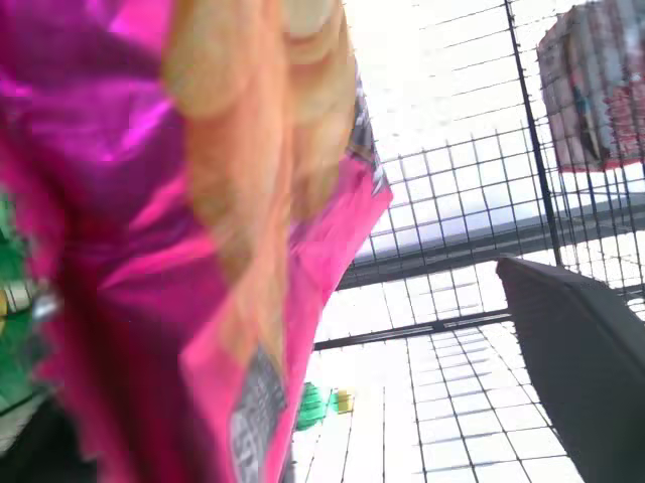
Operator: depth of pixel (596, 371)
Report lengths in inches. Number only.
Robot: 2.5
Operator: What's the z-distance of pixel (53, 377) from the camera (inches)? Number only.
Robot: 2.2
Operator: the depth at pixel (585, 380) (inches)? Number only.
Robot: 2.7
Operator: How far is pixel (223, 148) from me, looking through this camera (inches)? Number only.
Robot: 2.8
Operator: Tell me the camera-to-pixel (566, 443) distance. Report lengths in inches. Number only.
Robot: 2.9
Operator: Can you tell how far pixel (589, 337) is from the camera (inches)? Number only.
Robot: 2.6
